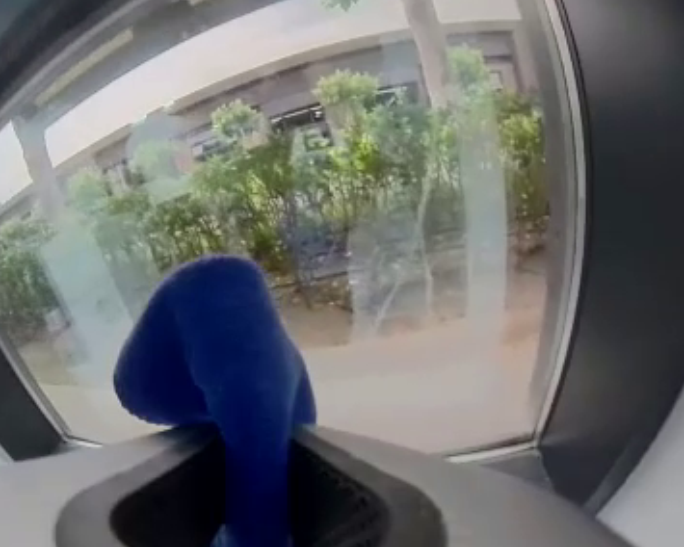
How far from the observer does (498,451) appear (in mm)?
350

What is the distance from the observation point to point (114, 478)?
4.8cm

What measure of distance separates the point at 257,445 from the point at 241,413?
0.012 meters

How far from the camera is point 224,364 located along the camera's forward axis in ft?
0.278

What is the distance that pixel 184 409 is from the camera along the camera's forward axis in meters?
0.087

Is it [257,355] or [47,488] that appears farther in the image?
[257,355]

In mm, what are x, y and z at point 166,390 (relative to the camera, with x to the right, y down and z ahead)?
(-61, 43, 86)

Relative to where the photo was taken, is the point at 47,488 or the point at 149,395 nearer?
the point at 47,488

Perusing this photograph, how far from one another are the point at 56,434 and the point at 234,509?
2.306 ft

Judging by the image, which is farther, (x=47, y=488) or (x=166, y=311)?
(x=166, y=311)

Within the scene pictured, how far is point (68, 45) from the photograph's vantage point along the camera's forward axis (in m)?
0.147

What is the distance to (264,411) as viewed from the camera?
85 mm

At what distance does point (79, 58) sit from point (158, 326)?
31.9cm

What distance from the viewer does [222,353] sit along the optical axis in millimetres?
86

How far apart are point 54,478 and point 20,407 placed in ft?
2.180

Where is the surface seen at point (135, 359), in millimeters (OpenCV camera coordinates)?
(-75, 33, 87)

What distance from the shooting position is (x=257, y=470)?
0.264 ft

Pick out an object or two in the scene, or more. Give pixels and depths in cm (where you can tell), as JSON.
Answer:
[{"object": "clear window glass", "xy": [372, 228]}, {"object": "blue cloth", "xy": [216, 399], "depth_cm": 8.2}]
